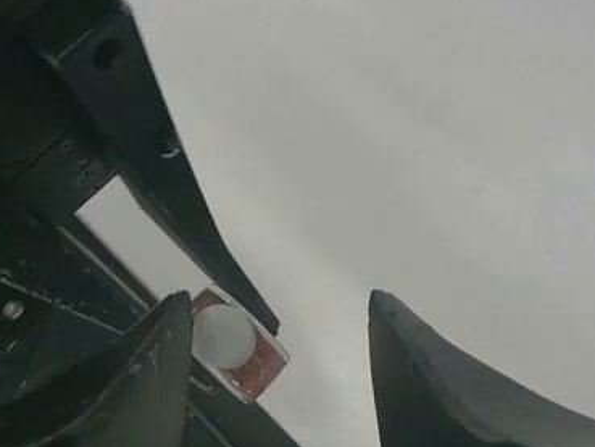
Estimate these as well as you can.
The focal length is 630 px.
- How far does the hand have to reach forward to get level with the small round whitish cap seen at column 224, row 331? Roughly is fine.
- 1 centimetre forward.
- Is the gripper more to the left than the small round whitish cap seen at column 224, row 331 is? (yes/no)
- no
